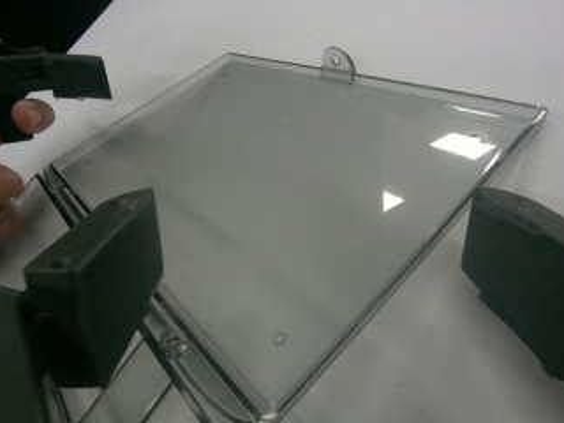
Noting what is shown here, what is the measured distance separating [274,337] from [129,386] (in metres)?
0.07

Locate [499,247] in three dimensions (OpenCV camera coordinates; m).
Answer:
(0.048, 0.008, 0.084)

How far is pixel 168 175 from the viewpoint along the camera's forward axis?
0.21 metres

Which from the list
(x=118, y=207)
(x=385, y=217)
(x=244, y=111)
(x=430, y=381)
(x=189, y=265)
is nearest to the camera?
(x=118, y=207)

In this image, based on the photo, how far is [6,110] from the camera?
8.73 inches

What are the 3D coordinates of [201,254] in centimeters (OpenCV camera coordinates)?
(-3.5, 1.9, 16.8)

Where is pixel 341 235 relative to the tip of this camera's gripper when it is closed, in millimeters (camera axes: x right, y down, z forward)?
(12, 2, 27)

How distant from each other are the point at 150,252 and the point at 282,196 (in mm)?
83

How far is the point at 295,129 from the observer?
0.18 meters

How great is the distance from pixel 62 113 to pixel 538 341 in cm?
38.7

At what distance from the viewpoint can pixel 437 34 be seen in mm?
165

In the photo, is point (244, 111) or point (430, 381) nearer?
point (430, 381)

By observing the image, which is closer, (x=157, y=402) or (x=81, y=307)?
(x=81, y=307)

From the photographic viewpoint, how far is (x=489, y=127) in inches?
5.16

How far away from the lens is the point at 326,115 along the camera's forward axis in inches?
6.87

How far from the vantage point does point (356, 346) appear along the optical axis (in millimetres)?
117

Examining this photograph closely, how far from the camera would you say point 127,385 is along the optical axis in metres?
0.15

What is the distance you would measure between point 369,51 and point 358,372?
14.3 centimetres

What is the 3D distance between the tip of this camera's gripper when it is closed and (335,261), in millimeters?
27

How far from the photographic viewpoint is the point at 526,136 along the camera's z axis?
0.403ft

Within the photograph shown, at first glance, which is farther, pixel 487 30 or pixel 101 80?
pixel 101 80

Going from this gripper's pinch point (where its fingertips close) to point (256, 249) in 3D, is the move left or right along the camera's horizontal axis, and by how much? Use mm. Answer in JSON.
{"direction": "left", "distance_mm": 20}

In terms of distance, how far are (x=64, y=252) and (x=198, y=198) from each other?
12.7 centimetres

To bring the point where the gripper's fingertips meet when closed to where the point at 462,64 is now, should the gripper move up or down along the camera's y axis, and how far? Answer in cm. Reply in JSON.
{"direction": "up", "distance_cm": 6.5}

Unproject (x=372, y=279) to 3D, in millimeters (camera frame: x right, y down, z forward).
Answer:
(30, 22, 125)

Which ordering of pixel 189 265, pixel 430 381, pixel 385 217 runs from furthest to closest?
pixel 189 265 > pixel 385 217 > pixel 430 381

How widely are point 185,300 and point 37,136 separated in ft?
0.93
